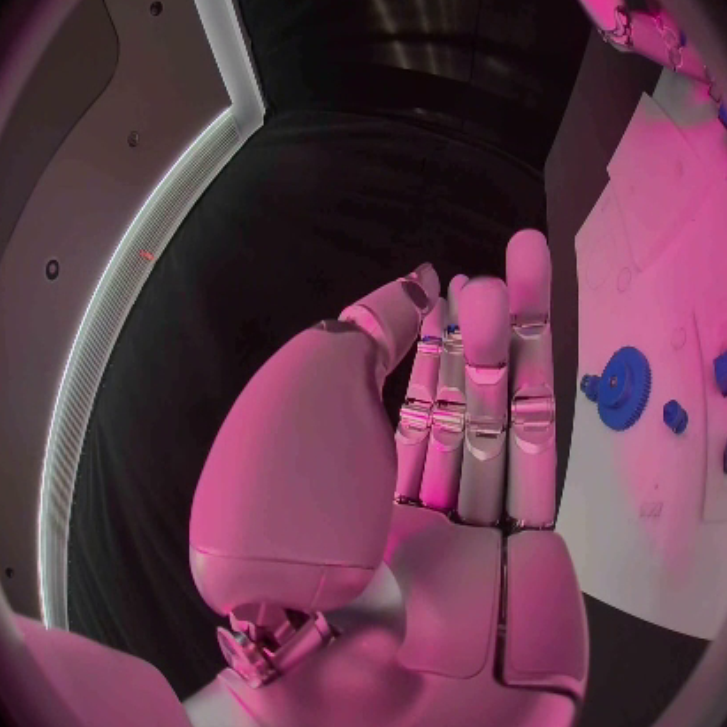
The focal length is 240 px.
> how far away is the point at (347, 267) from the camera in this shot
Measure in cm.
Approx. 69.0 centimetres
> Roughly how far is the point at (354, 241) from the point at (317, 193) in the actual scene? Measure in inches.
Approx. 10.7 inches
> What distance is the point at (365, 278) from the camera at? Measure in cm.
Approx. 66.5 centimetres
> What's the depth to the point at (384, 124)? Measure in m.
Approx. 0.840 metres
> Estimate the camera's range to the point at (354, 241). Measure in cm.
Approx. 70.9 centimetres
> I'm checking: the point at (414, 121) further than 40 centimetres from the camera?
Yep
